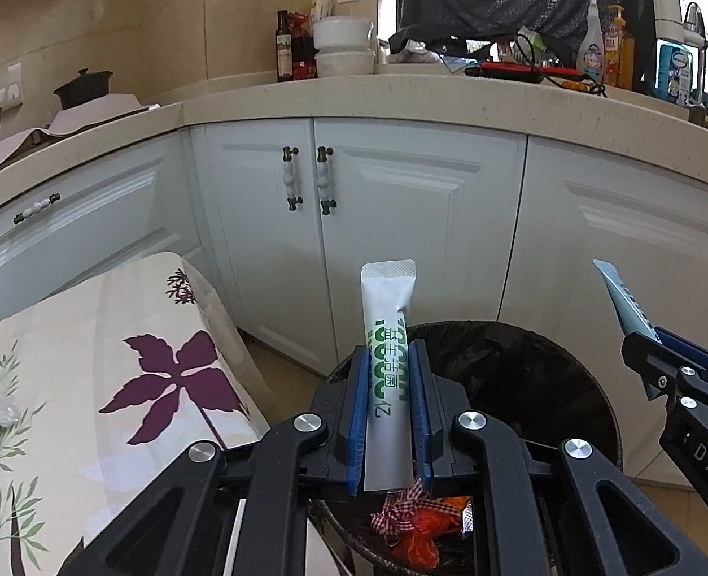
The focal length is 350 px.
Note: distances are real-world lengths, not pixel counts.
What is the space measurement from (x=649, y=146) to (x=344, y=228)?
0.49 metres

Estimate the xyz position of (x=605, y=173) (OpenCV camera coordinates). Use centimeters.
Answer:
(29.9, -13.5, 31.8)

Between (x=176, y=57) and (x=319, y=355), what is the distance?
0.98 metres

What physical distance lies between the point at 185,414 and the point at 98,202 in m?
0.64

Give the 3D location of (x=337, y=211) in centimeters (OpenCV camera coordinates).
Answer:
(-2.9, -13.2, 59.5)

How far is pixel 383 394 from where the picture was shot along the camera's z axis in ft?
0.37

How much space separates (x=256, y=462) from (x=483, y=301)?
0.51 m

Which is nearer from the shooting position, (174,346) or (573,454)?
(573,454)

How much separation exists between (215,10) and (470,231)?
2.952ft

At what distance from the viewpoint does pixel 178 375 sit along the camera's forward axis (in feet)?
0.75

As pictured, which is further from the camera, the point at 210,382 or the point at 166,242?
the point at 166,242

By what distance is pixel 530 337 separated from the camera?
1.086 feet

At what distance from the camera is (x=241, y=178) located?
69.2 centimetres

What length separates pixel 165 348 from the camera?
9.93 inches

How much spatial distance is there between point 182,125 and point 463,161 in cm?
65.4

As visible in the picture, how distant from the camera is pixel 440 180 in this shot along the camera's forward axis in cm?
46.2

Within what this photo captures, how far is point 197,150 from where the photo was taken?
0.74m

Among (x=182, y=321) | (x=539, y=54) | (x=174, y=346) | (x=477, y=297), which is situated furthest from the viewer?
(x=539, y=54)

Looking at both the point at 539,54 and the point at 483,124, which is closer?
the point at 483,124

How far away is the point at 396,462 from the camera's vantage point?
10.1cm

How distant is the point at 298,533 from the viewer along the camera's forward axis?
0.05m

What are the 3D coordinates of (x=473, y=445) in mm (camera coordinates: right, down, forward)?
(27, 37, 70)

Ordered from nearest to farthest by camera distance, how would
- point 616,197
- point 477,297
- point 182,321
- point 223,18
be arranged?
1. point 182,321
2. point 616,197
3. point 477,297
4. point 223,18
